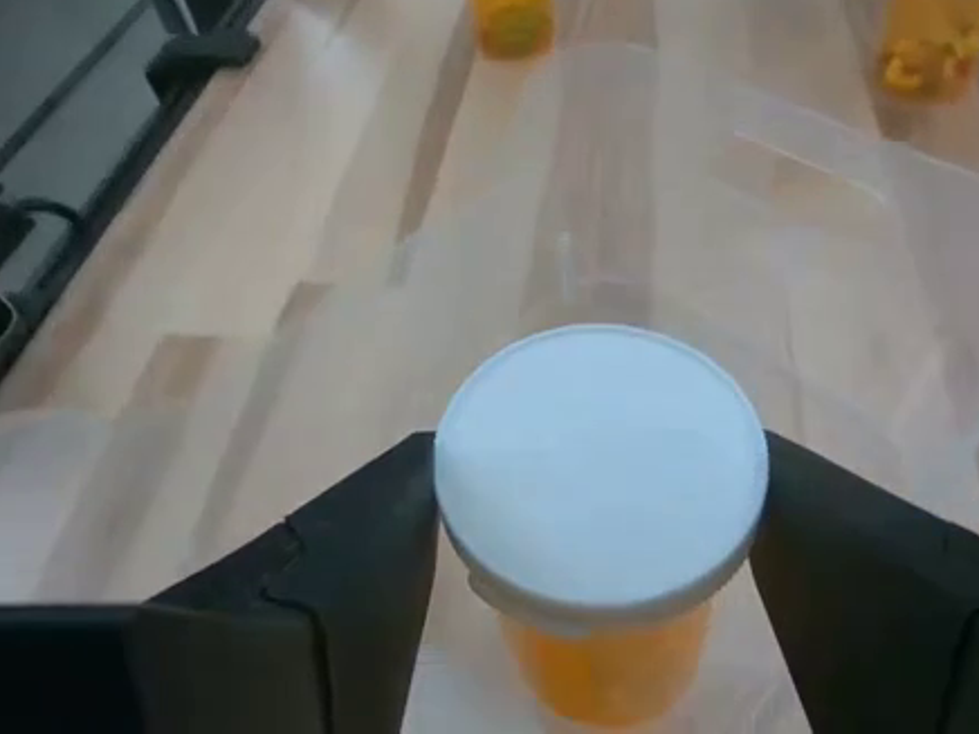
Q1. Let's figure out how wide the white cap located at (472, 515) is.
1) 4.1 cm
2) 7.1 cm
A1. 1) 4.1 cm

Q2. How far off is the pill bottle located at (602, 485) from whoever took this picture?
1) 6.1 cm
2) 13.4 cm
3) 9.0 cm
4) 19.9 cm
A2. 3) 9.0 cm

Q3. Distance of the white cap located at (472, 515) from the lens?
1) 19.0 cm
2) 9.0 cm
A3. 2) 9.0 cm

